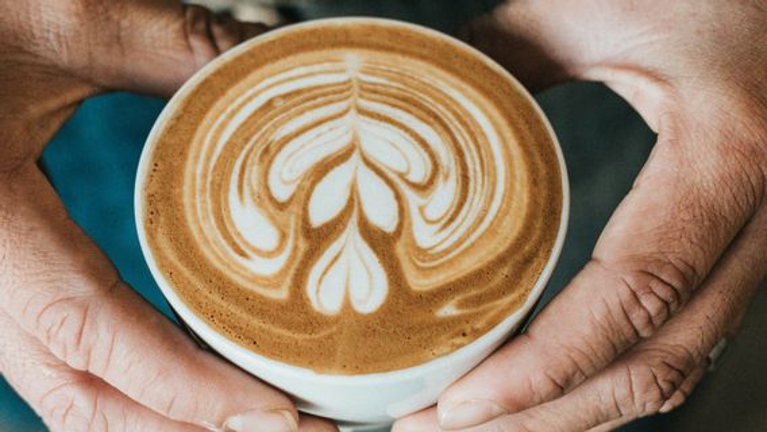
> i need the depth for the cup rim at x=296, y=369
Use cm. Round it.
26 cm
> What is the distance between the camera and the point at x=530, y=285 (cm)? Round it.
27 cm
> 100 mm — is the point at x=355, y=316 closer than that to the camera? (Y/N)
N
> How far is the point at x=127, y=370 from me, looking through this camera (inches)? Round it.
11 in
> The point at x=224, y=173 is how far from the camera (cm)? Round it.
28 cm
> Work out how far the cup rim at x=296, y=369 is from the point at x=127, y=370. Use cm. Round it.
5 cm
